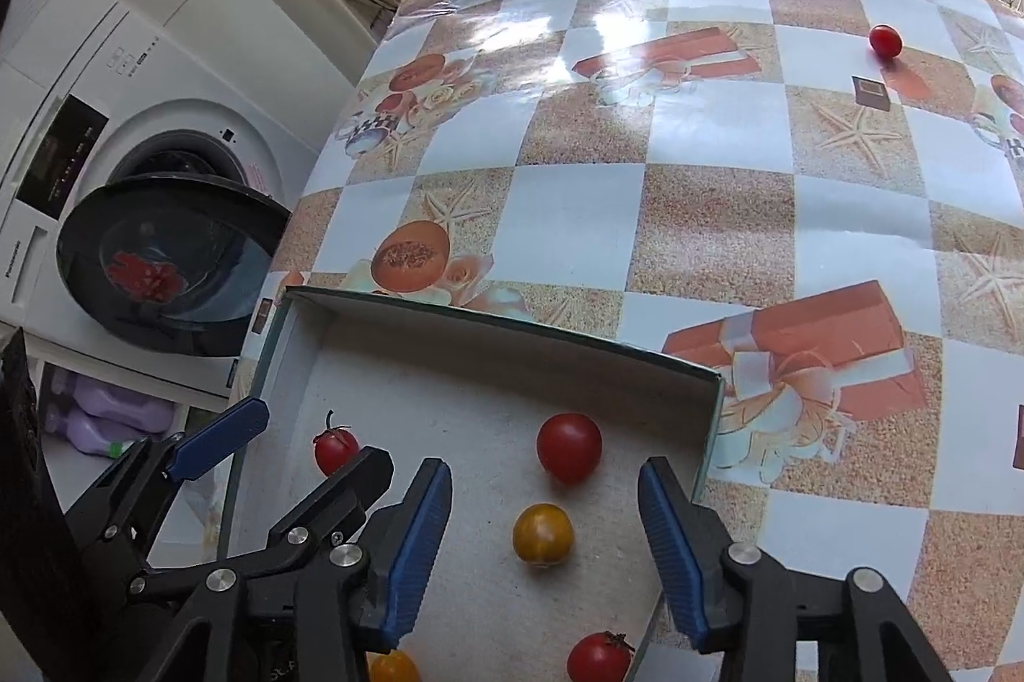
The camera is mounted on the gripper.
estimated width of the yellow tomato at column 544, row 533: 20 mm.
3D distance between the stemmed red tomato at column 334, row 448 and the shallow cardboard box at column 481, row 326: 90 mm.
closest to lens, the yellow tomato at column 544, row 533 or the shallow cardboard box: The yellow tomato.
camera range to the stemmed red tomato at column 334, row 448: 181 mm.
